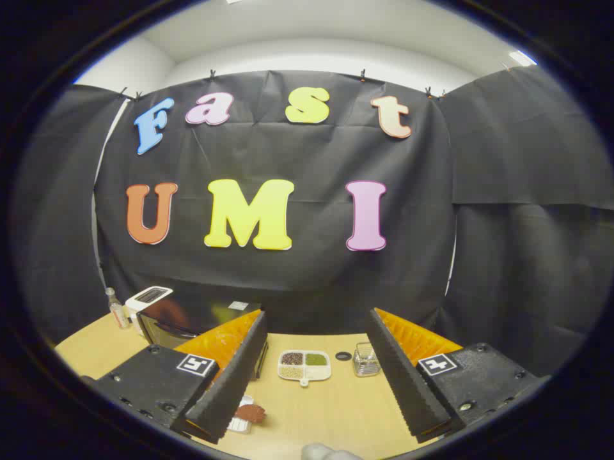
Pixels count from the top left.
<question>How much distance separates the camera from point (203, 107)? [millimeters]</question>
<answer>734mm</answer>
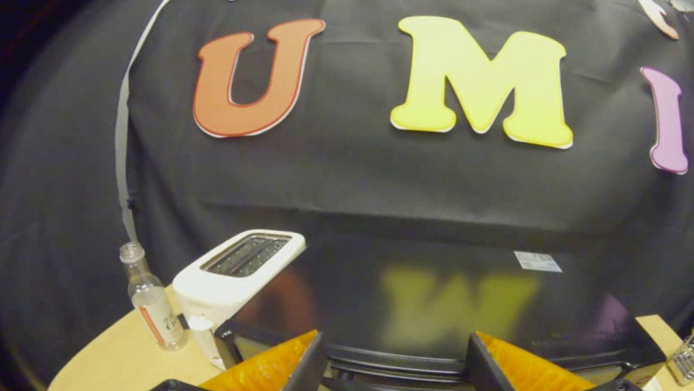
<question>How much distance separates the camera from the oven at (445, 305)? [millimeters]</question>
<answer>186mm</answer>
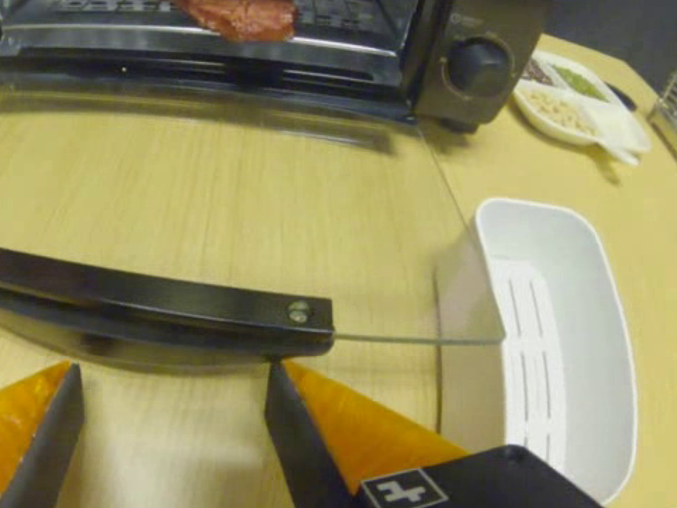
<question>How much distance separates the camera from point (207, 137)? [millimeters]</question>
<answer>248mm</answer>
